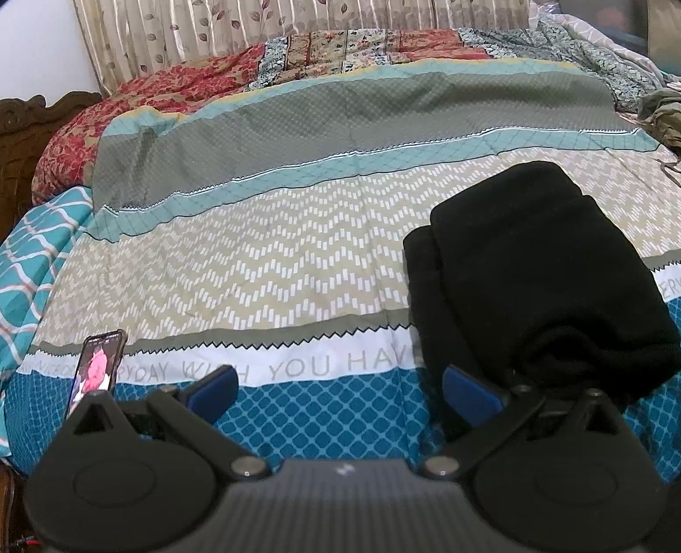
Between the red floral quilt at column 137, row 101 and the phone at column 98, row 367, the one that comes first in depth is the phone.
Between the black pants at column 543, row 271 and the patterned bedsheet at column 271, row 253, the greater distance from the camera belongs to the patterned bedsheet.
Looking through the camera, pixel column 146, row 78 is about 87.7 cm away.
